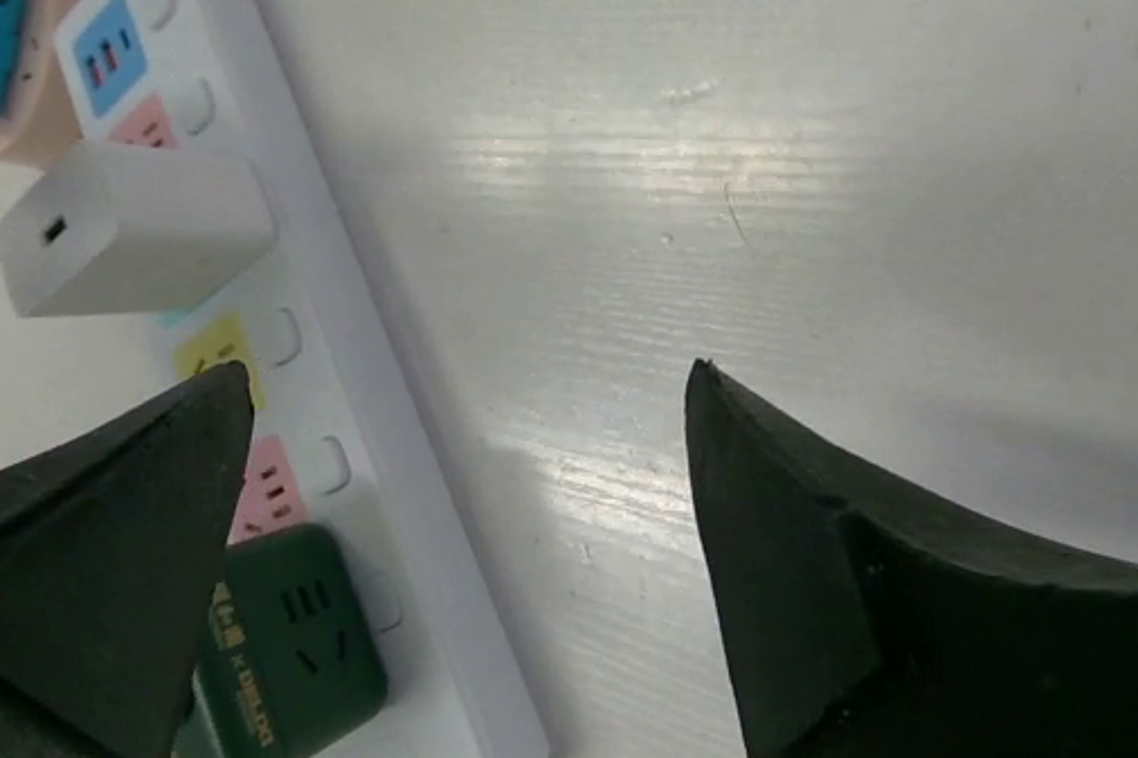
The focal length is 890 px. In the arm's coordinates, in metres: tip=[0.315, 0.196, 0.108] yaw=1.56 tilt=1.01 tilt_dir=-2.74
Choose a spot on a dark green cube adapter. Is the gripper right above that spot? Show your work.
Dark green cube adapter: pixel (288, 678)
Going straight down, the gripper lands at: (685, 353)
Error right in the picture ≈ -0.080 m
Error up in the picture ≈ -0.082 m
Picture right, in the arm's axes = (cos(yaw), sin(yaw)) = (cos(1.56), sin(1.56)) = (0.011, 1.000)
Picture up, in the arm's axes = (-sin(yaw), cos(yaw)) = (-1.000, 0.011)
Move = error right × picture right + error up × picture up = -0.080 × (0.011, 1.000) + (-0.082) × (-1.000, 0.011) = (0.081, -0.081) m
New position = tip + move = (0.315, 0.196) + (0.081, -0.081) = (0.396, 0.115) m
Distance to move = √(0.081² + (-0.081)²) = 0.115 m
Lined up (within 0.02 m)? 0.115 ≥ 0.02, so no
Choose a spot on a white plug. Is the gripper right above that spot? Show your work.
White plug: pixel (129, 228)
Going straight down, the gripper lands at: (685, 353)
Error right in the picture ≈ -0.117 m
Error up in the picture ≈ 0.033 m
Picture right, in the arm's axes = (cos(yaw), sin(yaw)) = (cos(1.56), sin(1.56)) = (0.011, 1.000)
Picture up, in the arm's axes = (-sin(yaw), cos(yaw)) = (-1.000, 0.011)
Move = error right × picture right + error up × picture up = -0.117 × (0.011, 1.000) + 0.033 × (-1.000, 0.011) = (-0.034, -0.117) m
New position = tip + move = (0.315, 0.196) + (-0.034, -0.117) = (0.281, 0.079) m
Distance to move = √((-0.034)² + (-0.117)²) = 0.122 m
Lined up (within 0.02 m)? 0.122 ≥ 0.02, so no
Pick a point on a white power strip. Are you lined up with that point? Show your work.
White power strip: pixel (194, 82)
Going straight down, the gripper lands at: (685, 353)
Error right in the picture ≈ -0.152 m
Error up in the picture ≈ 0.084 m
Picture right, in the arm's axes = (cos(yaw), sin(yaw)) = (cos(1.56), sin(1.56)) = (0.011, 1.000)
Picture up, in the arm's axes = (-sin(yaw), cos(yaw)) = (-1.000, 0.011)
Move = error right × picture right + error up × picture up = -0.152 × (0.011, 1.000) + 0.084 × (-1.000, 0.011) = (-0.086, -0.151) m
New position = tip + move = (0.315, 0.196) + (-0.086, -0.151) = (0.229, 0.045) m
Distance to move = √((-0.086)² + (-0.151)²) = 0.174 m
Lined up (within 0.02 m)? 0.174 ≥ 0.02, so no
